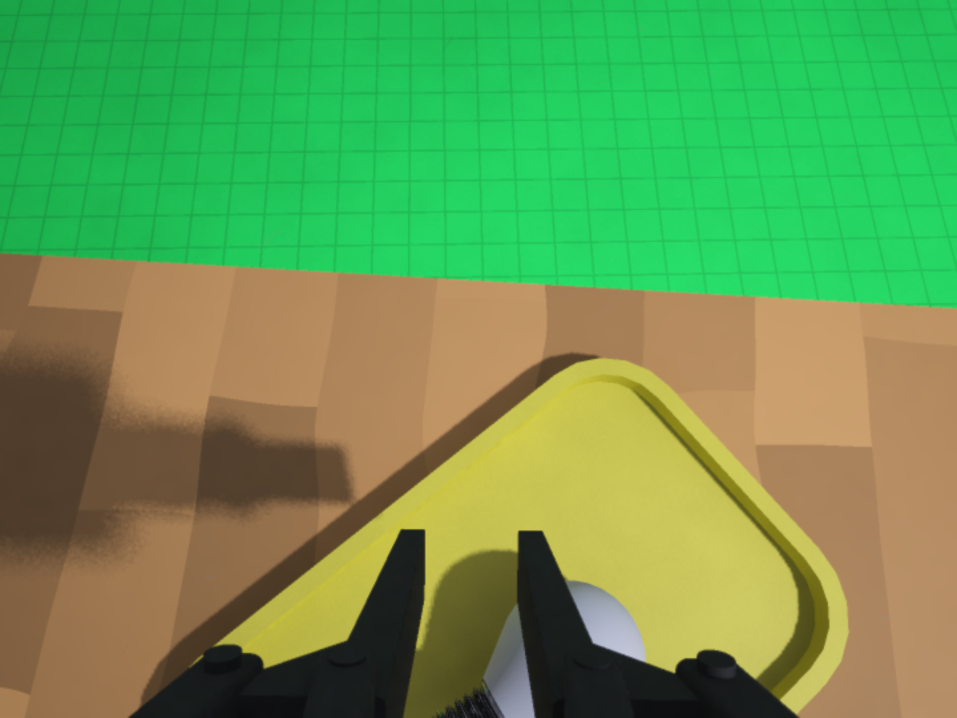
To line up on point (662, 583), the camera view shows the gripper should go down.
My fingers reach point (653, 109) once I move 0.070 metres right, 0.133 metres up and 0.126 metres forward.
The fingertips would come level with the tray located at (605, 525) after a forward move of 0.066 metres.
Right now, point (444, 499) is 0.069 metres from the gripper tips.
